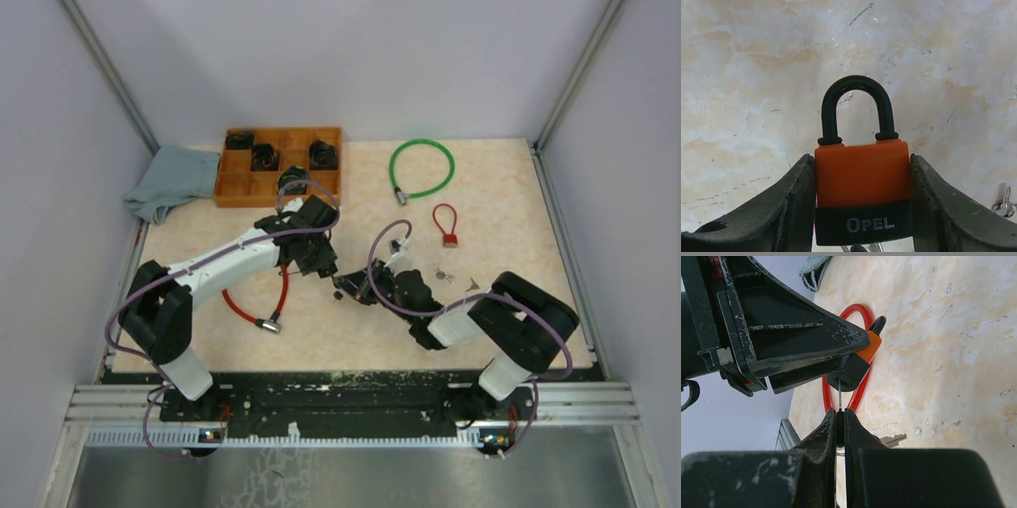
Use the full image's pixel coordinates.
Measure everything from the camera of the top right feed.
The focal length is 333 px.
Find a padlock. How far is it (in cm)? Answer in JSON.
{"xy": [861, 181], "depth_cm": 14.0}
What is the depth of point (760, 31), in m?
0.19
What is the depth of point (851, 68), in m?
0.22
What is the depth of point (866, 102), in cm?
23.0
